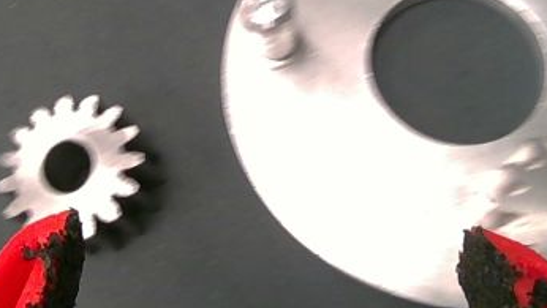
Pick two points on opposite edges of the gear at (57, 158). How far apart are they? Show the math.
Real size ≈ 3.4 cm
Edge pixels: (17, 148), (132, 177)
Size in the image = √((132 − 17)² + (177 − 148)²) = 119 px
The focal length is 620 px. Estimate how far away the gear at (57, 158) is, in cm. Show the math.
Depth = focal length × real size / size in the image = 620 × 3.4 / 119 = 17.7 cm
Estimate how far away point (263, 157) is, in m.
0.177
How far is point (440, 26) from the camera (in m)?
0.188
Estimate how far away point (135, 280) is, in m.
0.177
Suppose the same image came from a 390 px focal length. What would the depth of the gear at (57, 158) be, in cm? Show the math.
Depth = focal length × real size / size in the image = 390 × 3.4 / 119 = 11.1 cm
